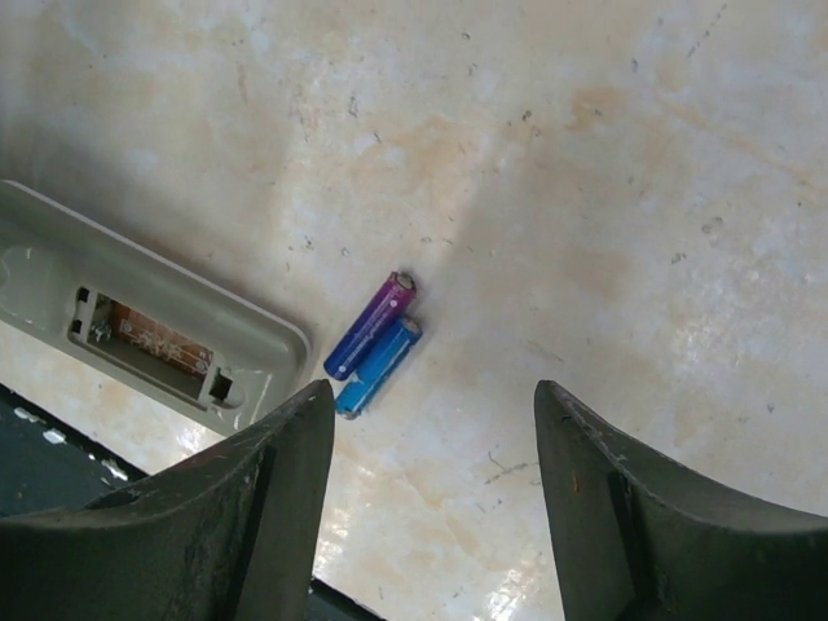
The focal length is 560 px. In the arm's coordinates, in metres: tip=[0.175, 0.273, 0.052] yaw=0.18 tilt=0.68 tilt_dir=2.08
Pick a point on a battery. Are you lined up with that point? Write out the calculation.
Battery: pixel (401, 337)
Spot straight below the gripper: (466, 348)
Gap right in the image ≈ -0.019 m
Gap up in the image ≈ 0.006 m
Image right, in the arm's axes = (cos(yaw), sin(yaw)) = (cos(0.18), sin(0.18)) = (0.984, 0.179)
Image up, in the arm's axes = (-sin(yaw), cos(yaw)) = (-0.179, 0.984)
Move = gap right × image right + gap up × image up = -0.019 × (0.984, 0.179) + 0.006 × (-0.179, 0.984) = (-0.020, 0.003) m
Target = tip + move = (0.175, 0.273) + (-0.020, 0.003) = (0.155, 0.276) m
Length of the move = √((-0.020)² + 0.003²) = 0.02022 m
Lined up (within 0.02 m)? 0.02022 ≥ 0.02, so no
